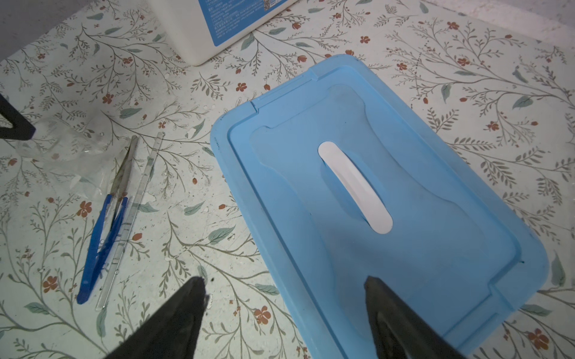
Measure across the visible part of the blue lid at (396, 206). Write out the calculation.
Actual size: about 24.3 cm
Opposite edges: (271, 274), (469, 167)
Size in the image = sqrt((469 - 271)^2 + (274 - 167)^2) = 225 px
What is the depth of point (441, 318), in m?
0.178
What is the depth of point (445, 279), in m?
0.188
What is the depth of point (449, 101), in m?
0.277
